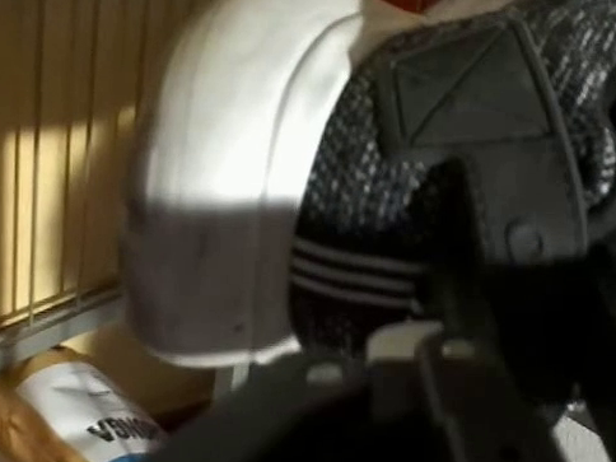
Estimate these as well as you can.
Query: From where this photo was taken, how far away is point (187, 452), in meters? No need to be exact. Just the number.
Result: 0.11
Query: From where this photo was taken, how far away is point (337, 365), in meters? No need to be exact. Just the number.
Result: 0.12
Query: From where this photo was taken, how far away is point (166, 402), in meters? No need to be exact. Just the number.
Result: 0.69
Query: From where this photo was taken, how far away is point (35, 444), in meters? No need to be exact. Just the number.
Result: 0.48
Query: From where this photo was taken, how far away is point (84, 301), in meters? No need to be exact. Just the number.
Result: 0.58
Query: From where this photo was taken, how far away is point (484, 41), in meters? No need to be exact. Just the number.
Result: 0.17
